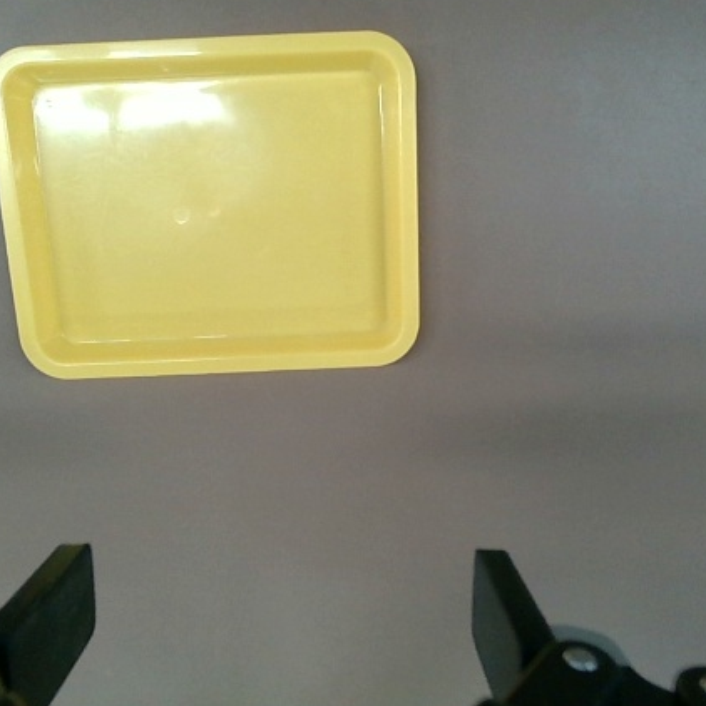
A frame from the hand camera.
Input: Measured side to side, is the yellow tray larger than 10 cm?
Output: Yes
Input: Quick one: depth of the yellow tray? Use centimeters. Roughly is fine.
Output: 54 cm or so.
